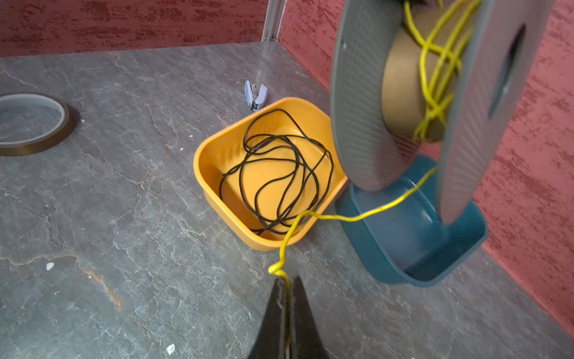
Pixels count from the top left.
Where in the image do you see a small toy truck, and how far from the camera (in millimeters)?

small toy truck not visible

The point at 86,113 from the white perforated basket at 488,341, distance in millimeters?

no white perforated basket in view

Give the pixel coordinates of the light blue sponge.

not in this picture

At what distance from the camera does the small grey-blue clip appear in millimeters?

402 millimetres

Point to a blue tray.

403,258

